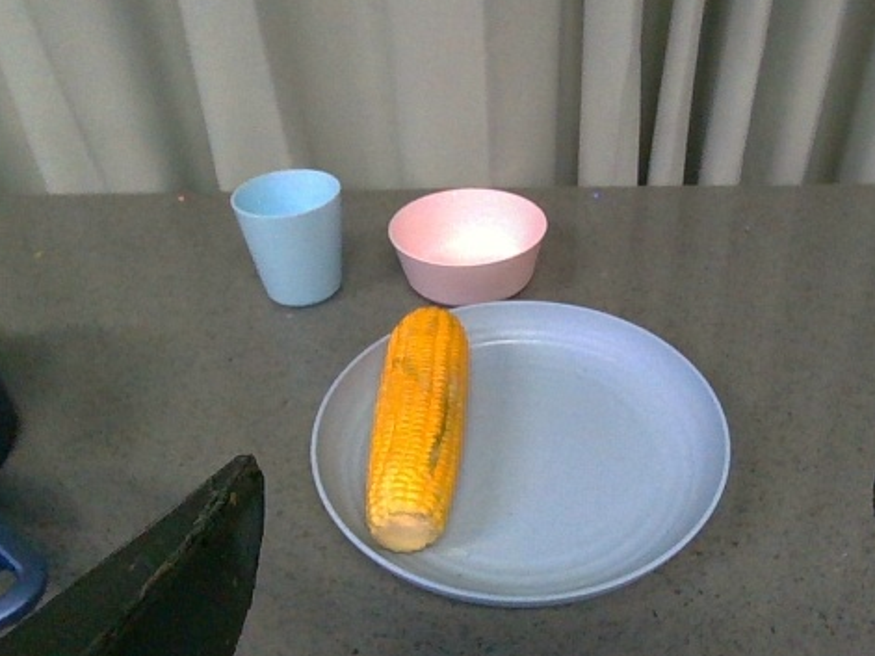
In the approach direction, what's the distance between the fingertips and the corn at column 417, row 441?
0.207 m
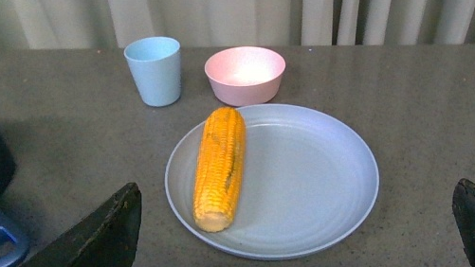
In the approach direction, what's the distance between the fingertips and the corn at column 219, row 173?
0.209 m
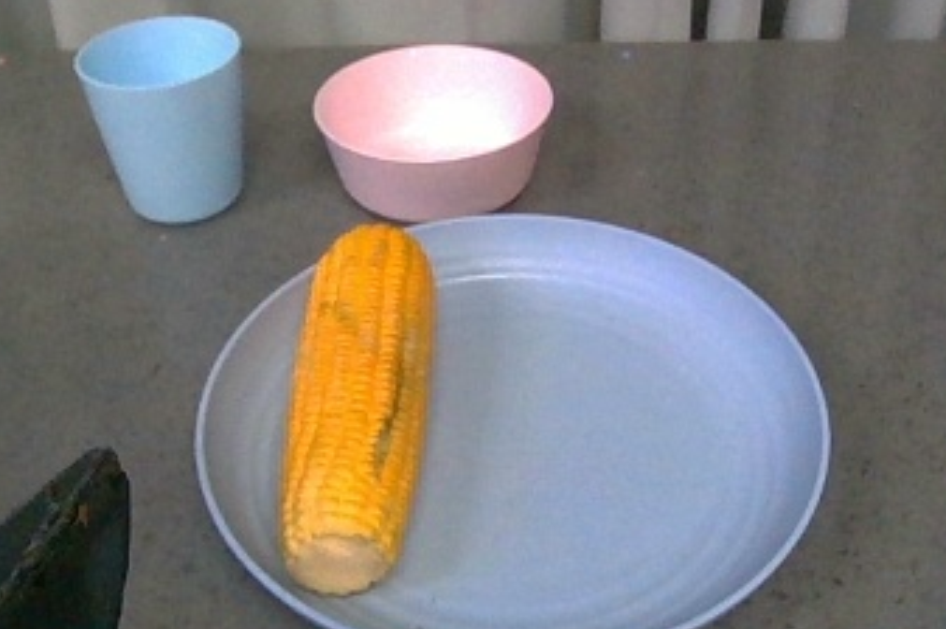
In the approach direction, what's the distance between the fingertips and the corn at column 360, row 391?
0.223 m
